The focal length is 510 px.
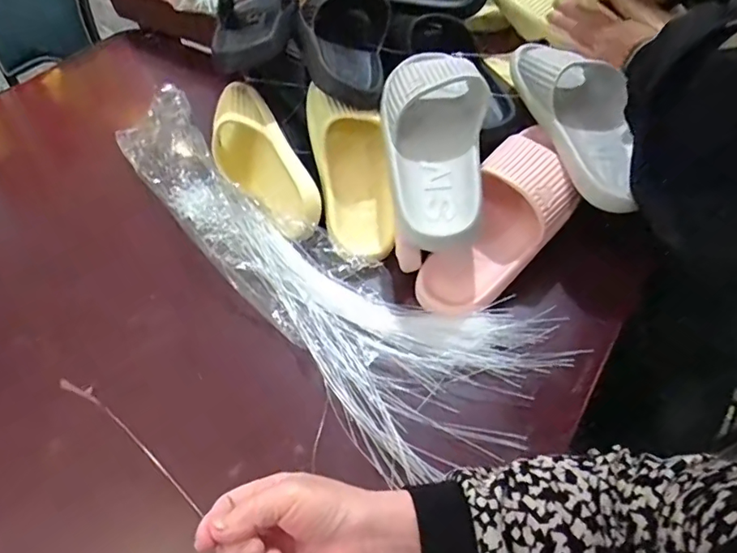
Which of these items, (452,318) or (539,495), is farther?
(452,318)

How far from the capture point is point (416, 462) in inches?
17.22

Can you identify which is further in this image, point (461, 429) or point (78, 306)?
point (78, 306)

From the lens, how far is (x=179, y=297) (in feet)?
1.906

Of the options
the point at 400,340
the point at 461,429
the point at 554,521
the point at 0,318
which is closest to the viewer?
the point at 554,521

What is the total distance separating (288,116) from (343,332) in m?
0.296

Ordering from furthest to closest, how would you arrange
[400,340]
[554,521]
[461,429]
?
1. [400,340]
2. [461,429]
3. [554,521]

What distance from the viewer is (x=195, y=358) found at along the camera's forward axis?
20.95 inches

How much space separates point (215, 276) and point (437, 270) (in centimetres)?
25.3

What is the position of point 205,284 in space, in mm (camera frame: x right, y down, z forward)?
(-186, 9, 585)

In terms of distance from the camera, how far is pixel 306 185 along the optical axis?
1.904ft

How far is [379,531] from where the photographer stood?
346 mm

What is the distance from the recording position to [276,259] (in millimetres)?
574

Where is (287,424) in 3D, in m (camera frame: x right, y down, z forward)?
(-0.076, 0.138, 0.478)

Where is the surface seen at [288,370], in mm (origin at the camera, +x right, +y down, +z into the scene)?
(-80, 94, 511)

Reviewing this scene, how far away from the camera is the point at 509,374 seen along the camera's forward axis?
19.43 inches

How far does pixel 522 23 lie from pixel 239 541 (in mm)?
709

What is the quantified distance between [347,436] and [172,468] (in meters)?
0.160

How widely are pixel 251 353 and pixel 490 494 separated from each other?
0.275 metres

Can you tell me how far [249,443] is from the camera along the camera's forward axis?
1.549ft

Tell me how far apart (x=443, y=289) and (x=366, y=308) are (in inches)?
3.33

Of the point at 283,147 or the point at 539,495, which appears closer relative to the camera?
the point at 539,495

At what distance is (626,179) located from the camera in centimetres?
51.2
